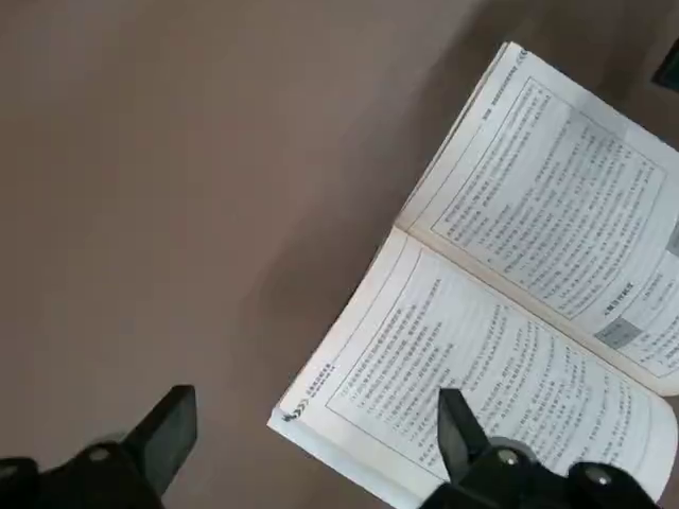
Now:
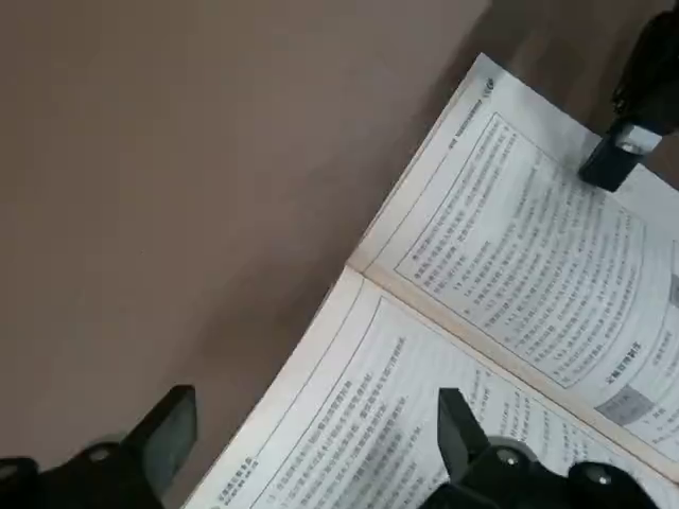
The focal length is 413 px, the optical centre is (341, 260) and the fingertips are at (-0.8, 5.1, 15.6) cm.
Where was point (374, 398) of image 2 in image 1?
[418, 321]
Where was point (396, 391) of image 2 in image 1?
[434, 317]
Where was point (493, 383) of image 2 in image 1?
[510, 315]
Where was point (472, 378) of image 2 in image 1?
[493, 310]
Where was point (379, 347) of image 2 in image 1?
[420, 286]
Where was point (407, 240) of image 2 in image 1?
[441, 206]
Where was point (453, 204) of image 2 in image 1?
[481, 174]
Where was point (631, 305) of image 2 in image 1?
[630, 253]
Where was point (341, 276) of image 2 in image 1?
[389, 234]
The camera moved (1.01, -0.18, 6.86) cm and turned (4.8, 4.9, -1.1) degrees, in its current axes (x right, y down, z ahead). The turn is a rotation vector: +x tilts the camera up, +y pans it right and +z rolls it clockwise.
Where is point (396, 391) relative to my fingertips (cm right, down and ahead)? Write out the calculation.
Match in image 1: (434, 317)
Lens distortion: small
Corrected for the turn = (434, 317) rotated by (-4.8, -4.9, 1.1) degrees = (397, 353)
Parallax in y = 353 − 391 = -38 px
Pixels from centre = 353 − 260 = 93 px
Depth = (focal length × move down − pixels from centre × move ahead) ÷ parallax = (413 × (-0.18) − 93 × 6.86) ÷ (-38) = (-74.34 − 637.98) ÷ (-38) = -712.32 ÷ (-38) = 18.7 cm
Right of the camera = (x − centre x) × depth ÷ focal length = (396 − 341) × 18.7 ÷ 413 = 2.5 cm
Down from the camera = (y − centre y) × depth ÷ focal length = (391 − 260) × 18.7 ÷ 413 = 5.9 cm
From the fingertips = (right, down, depth) − fingertips = (2.5, 5.9, 18.7) − (-0.8, 5.1, 15.6) = (3.3, 0.8, 3.1) cm
Between the fingers? no
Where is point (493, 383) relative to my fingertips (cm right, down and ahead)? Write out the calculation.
Match in image 1: (510, 315)
Lens distortion: small
Corrected for the turn = (510, 315) rotated by (-4.8, -4.9, 1.1) degrees = (471, 351)
Parallax in y = 351 − 383 = -32 px
Pixels from centre = 351 − 260 = 91 px
Depth = (focal length × move down − pixels from centre × move ahead) ÷ parallax = (413 × (-0.18) − 91 × 6.86) ÷ (-32) = (-74.34 − 624.26) ÷ (-32) = -698.6 ÷ (-32) = 21.8 cm
Right of the camera = (x − centre x) × depth ÷ focal length = (493 − 341) × 21.8 ÷ 413 = 8.0 cm
Down from the camera = (y − centre y) × depth ÷ focal length = (383 − 260) × 21.8 ÷ 413 = 6.5 cm
From the fingertips = (right, down, depth) − fingertips = (8.0, 6.5, 21.8) − (-0.8, 5.1, 15.6) = (8.8, 1.4, 6.2) cm
Between the fingers? no
